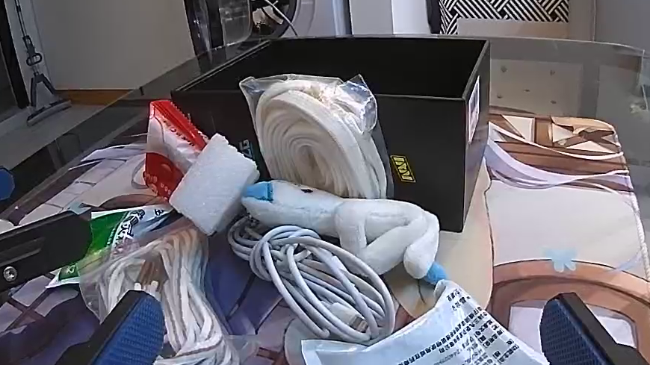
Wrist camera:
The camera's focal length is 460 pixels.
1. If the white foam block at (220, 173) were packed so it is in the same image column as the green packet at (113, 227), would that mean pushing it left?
Yes.
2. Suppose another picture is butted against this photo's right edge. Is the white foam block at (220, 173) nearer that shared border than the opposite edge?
No.
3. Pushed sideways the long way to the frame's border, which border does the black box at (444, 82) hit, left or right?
Left.
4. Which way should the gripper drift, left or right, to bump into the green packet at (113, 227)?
Left.
